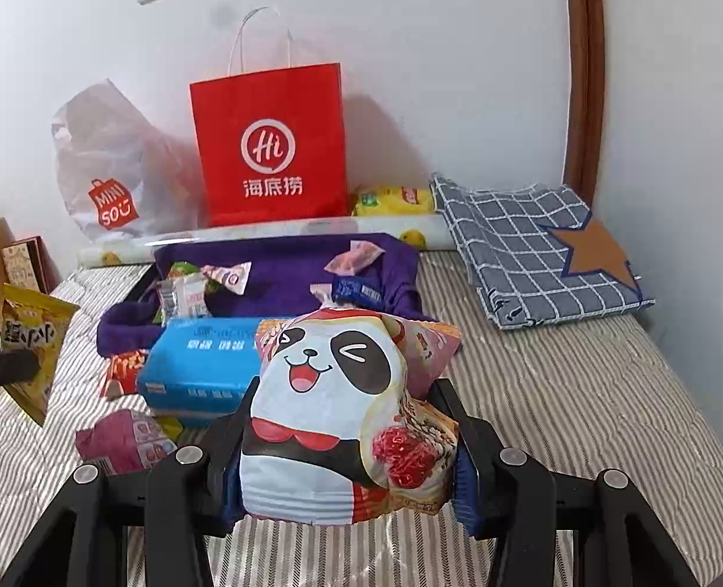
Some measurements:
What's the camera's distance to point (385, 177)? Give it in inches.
roughly 25.5in
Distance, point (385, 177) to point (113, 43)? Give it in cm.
roughly 62.3cm
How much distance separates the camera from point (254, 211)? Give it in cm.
roughly 55.0cm
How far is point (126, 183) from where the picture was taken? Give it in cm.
roughly 46.6cm
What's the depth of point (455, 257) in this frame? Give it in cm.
roughly 51.4cm
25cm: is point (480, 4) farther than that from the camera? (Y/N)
Y
